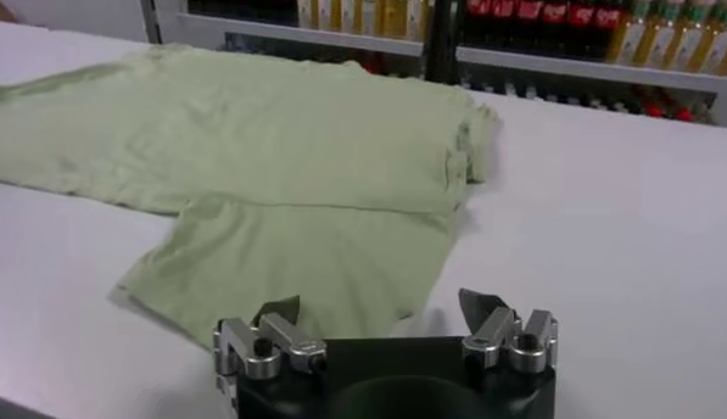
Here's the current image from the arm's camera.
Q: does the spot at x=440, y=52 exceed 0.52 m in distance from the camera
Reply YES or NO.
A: YES
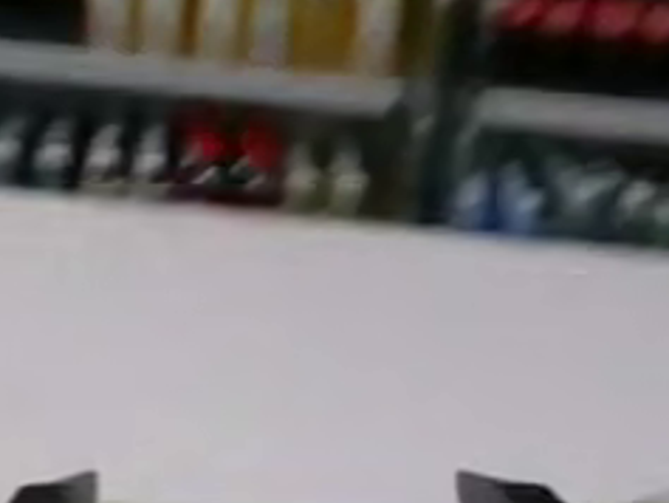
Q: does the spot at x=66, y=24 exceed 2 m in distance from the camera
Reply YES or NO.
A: NO
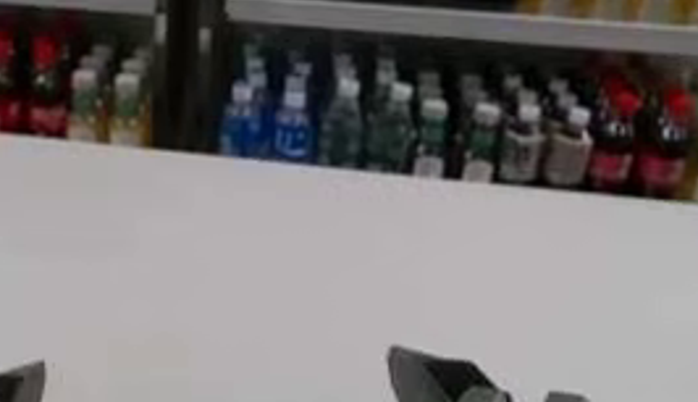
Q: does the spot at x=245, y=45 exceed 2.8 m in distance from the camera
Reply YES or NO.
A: NO
